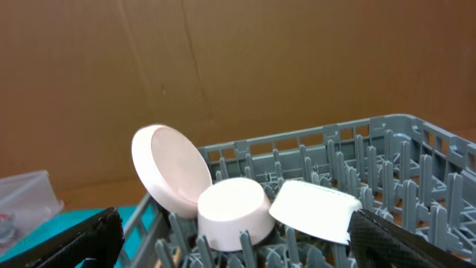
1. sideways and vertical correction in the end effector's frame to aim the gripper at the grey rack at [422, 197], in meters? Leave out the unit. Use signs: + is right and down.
[0.287, 0.174]
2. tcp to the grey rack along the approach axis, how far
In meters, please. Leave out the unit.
0.226
